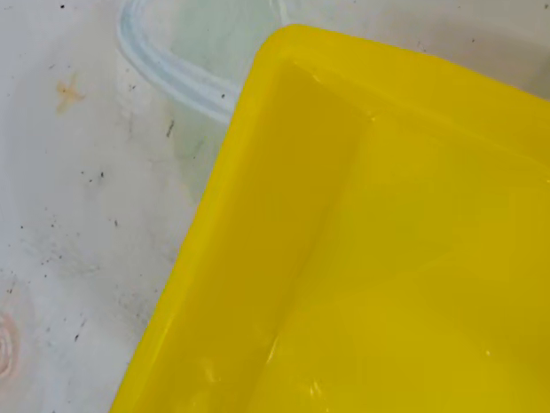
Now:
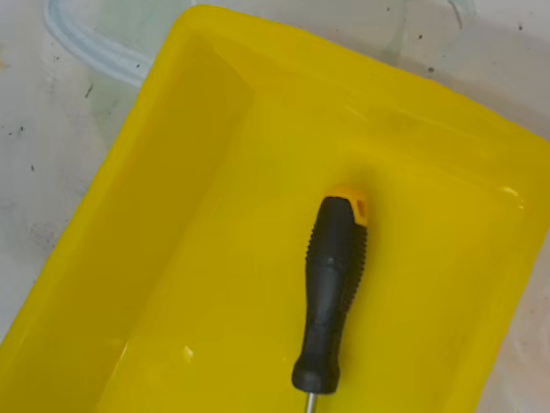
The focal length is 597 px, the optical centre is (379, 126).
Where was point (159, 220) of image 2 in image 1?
[258, 319]
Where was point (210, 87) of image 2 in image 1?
[310, 146]
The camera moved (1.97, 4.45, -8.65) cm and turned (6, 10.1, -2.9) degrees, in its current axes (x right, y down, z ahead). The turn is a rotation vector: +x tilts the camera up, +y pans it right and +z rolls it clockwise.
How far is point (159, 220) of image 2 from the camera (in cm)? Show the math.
Match in image 1: (258, 319)
Lens distortion: small, but non-square pixels can throw off triangulation
Depth by eye ≈ 29.3 cm
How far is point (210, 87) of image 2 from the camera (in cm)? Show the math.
Match in image 1: (310, 146)
Lens distortion: small
Without the rotation = (310, 146) rotated by (-6, -10.1, 2.9) degrees = (196, 205)
Parallax in y = 205 − 87 = 118 px
Pixels from centre = 205 − 126 = 79 px
Depth = (focal length × move down − pixels from centre × move ahead) ÷ parallax = (597 × 4.45 − 79 × (-8.65)) ÷ 118 = (2656.65 − (-683.35)) ÷ 118 = 3340 ÷ 118 = 28.3 cm
